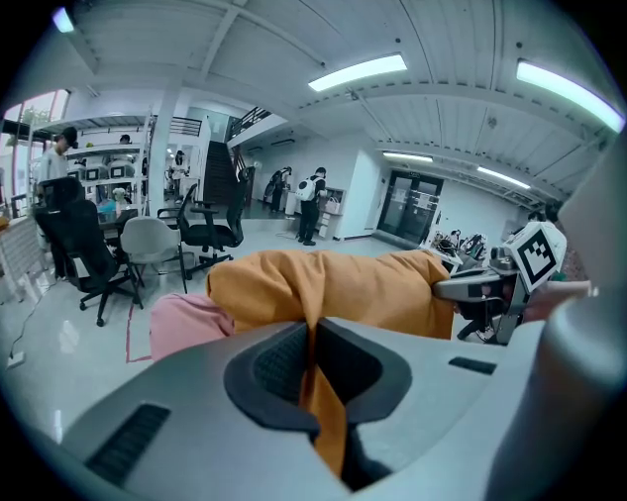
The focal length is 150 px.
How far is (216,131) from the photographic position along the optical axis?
5768 millimetres

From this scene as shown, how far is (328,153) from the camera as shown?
3.607m

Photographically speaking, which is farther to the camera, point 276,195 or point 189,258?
point 276,195

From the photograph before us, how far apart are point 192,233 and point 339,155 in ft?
12.029

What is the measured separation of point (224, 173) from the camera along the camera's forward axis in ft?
15.628

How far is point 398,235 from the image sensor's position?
16.295 ft

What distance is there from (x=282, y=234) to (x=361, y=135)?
310.3cm

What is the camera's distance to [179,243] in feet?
3.247

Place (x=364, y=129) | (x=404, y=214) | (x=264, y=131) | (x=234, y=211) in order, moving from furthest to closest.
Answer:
(x=404, y=214) → (x=264, y=131) → (x=364, y=129) → (x=234, y=211)

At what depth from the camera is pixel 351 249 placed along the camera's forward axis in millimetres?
3500

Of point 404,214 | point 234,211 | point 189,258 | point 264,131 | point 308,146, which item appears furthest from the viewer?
point 404,214

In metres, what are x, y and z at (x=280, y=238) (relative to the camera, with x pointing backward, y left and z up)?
(-3.221, 0.718, 0.272)

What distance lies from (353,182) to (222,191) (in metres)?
4.296

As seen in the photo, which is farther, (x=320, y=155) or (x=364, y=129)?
(x=320, y=155)

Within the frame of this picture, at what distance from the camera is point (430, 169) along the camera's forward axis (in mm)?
3490

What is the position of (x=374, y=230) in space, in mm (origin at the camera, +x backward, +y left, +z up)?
(-5409, -2335, 770)

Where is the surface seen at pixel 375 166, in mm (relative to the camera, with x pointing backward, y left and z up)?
(-3872, -1847, 2471)

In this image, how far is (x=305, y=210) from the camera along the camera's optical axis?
2.938 metres

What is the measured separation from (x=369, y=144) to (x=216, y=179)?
16.576ft

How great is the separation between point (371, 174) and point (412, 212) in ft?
6.736

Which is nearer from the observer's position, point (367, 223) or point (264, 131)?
point (264, 131)

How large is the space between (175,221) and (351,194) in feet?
11.604

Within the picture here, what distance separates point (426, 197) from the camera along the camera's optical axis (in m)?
4.131
